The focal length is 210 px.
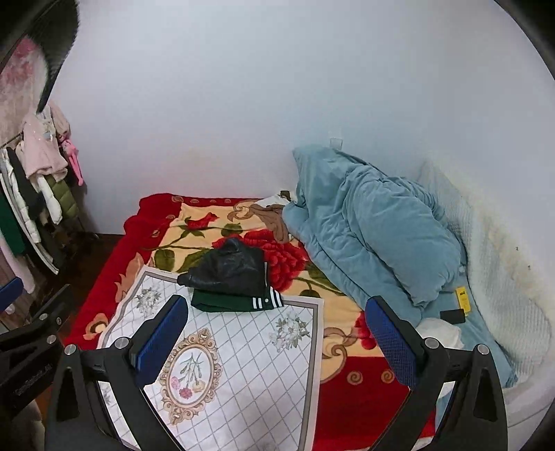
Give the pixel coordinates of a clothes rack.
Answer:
(31, 180)

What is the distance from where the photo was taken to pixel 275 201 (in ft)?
4.303

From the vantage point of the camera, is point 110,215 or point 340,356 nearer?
point 340,356

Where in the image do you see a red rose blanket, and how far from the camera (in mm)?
[194, 226], 1186 mm

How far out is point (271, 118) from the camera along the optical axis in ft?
3.596

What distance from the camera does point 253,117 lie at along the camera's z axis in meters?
1.090

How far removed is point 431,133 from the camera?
1.045 meters

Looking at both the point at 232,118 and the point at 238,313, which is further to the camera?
the point at 232,118

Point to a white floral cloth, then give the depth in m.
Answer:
[225, 364], 0.620 m

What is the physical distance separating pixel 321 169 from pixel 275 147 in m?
0.363

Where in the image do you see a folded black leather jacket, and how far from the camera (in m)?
[229,267], 0.814 m

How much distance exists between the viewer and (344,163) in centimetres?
102.1

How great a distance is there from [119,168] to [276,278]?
1.414m

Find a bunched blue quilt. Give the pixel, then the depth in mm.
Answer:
(368, 229), 786 mm

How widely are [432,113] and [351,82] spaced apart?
2.020 feet

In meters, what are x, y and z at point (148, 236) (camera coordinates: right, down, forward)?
(-0.733, 0.000, 1.075)

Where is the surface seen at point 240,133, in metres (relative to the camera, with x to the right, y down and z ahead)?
(-0.212, -0.612, 1.152)

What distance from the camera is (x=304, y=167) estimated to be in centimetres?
107.4

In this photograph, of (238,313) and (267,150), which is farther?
(267,150)

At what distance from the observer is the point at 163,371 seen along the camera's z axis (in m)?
0.558

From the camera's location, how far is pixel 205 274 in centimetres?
79.0

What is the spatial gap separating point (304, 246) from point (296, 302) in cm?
34.3
